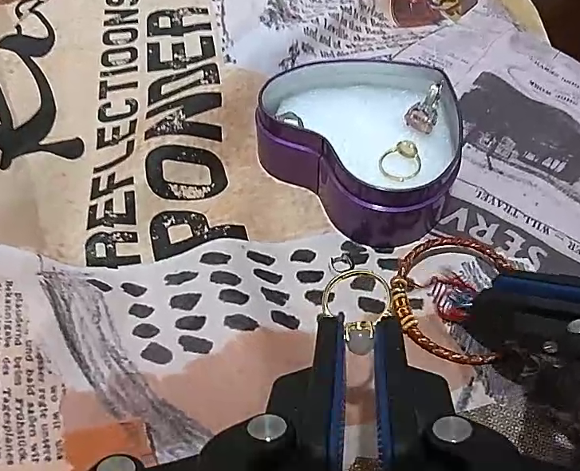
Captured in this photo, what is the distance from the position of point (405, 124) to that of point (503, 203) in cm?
6.1

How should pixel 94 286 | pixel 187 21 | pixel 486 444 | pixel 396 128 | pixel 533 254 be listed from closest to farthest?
pixel 486 444 → pixel 94 286 → pixel 533 254 → pixel 396 128 → pixel 187 21

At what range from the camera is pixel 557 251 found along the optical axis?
7.90 inches

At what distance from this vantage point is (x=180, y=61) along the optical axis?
0.267 meters

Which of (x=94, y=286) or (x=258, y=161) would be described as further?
(x=258, y=161)

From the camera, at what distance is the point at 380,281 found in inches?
7.77

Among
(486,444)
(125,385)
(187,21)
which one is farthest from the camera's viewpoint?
(187,21)

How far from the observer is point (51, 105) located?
238 millimetres

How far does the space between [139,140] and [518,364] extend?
19.3 cm

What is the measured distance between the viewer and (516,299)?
0.154m

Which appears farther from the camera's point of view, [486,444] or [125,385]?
[125,385]

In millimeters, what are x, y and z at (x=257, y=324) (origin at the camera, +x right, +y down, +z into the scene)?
(-12, 31, 168)

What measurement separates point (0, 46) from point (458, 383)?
0.296 metres

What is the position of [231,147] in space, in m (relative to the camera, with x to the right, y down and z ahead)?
(-0.030, -0.044, 0.242)

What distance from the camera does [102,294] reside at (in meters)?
0.171

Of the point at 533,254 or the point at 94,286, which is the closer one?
the point at 94,286

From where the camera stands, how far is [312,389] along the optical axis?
0.306 feet

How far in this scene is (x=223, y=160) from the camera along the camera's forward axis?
237mm

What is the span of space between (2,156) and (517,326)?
231mm

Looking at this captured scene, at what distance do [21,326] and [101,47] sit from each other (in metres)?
0.189

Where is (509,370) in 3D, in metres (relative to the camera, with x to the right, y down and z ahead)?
(0.081, 0.052, 0.167)

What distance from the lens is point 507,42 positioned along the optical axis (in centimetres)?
31.9

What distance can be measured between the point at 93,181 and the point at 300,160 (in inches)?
3.80
